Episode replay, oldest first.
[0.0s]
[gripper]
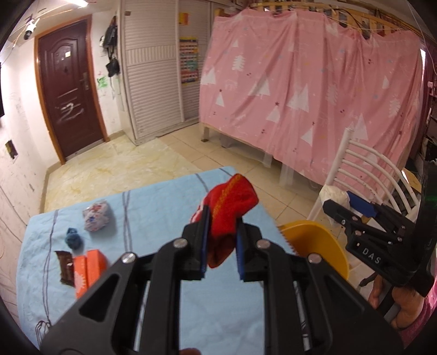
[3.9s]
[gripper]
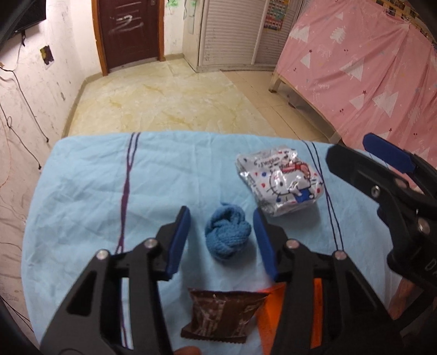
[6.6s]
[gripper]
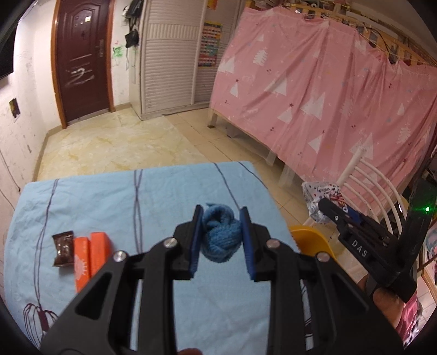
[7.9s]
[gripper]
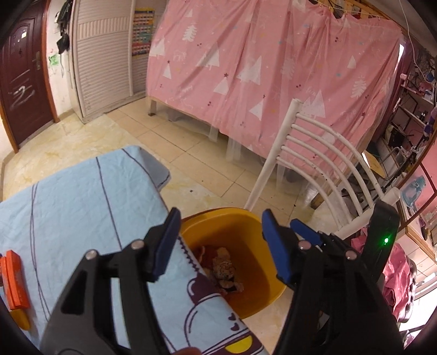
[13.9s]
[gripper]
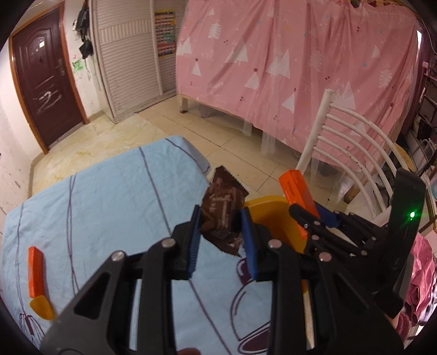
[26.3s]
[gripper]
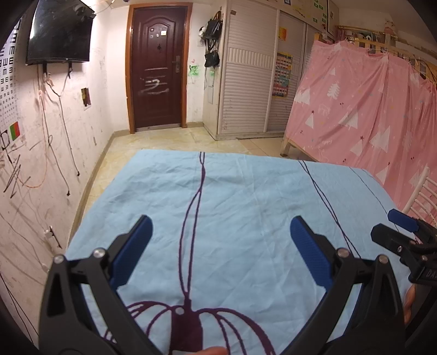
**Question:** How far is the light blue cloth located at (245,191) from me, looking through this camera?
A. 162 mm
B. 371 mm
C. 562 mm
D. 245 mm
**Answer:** D

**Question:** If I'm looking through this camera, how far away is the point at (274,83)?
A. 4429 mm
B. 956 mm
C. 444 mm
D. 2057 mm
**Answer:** D

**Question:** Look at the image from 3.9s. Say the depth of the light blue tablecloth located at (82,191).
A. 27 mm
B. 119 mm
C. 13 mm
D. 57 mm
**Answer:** B

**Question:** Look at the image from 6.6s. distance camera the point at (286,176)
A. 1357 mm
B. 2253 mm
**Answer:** A

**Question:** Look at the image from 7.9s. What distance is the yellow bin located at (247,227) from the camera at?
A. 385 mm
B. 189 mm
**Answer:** A

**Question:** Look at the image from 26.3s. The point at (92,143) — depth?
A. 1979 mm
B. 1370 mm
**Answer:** B

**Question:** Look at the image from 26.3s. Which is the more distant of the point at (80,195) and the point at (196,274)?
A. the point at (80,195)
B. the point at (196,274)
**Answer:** A

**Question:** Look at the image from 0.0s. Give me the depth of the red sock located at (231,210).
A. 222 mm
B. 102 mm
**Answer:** B

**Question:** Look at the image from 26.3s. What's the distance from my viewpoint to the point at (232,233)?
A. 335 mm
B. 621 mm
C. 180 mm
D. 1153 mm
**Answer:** C

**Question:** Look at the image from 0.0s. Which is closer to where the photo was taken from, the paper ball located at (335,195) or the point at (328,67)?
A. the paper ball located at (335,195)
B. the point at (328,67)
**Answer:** A

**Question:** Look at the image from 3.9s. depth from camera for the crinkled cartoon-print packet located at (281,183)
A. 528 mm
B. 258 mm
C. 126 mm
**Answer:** C

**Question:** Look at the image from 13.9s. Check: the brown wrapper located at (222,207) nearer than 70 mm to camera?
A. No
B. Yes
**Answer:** A

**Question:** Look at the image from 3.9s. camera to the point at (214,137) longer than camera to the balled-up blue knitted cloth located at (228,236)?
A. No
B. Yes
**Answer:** B

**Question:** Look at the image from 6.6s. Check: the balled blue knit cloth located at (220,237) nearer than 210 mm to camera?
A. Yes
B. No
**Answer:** A

